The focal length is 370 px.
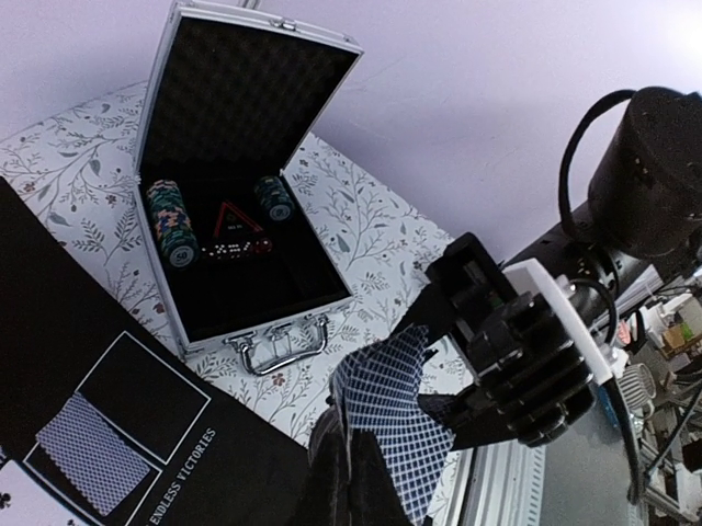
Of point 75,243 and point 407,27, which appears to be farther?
point 407,27

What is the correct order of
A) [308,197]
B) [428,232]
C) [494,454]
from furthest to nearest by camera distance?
[428,232] → [308,197] → [494,454]

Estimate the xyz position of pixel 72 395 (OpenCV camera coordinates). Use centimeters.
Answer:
(-22.0, 11.0, 23.0)

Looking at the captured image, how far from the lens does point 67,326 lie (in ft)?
0.854

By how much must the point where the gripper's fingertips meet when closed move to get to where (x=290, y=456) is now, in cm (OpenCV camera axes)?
(-5.2, 12.6, 20.7)

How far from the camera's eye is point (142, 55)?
472 millimetres

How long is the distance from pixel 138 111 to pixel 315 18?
36.2 cm

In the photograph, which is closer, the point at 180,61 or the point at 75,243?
the point at 180,61

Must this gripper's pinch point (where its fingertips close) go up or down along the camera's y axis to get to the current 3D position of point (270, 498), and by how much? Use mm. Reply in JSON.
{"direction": "down", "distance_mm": 154}

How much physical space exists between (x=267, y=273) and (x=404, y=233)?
0.920 feet

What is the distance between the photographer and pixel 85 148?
0.387 metres

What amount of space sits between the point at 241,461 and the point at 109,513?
0.123 meters

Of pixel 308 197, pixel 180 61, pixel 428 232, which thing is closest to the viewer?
pixel 180 61

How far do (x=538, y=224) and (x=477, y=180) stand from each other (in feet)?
0.508

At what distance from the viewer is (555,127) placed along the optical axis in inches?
22.16

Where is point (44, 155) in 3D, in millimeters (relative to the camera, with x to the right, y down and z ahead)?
(-377, -128, 347)

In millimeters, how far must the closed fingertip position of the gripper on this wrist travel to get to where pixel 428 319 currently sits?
81

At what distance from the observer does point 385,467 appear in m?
0.073

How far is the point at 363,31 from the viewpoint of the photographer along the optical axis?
0.587m

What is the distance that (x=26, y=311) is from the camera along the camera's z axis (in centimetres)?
24.5

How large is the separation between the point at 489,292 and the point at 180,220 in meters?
0.310

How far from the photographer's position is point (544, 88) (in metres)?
0.532

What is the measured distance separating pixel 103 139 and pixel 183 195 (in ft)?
0.533

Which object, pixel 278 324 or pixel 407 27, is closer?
pixel 278 324

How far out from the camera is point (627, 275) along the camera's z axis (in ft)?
0.528

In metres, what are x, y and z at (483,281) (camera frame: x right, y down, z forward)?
(0.061, 0.010, 0.162)

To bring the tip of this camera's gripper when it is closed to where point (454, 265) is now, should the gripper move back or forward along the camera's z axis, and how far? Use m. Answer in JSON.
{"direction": "forward", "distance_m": 0.078}
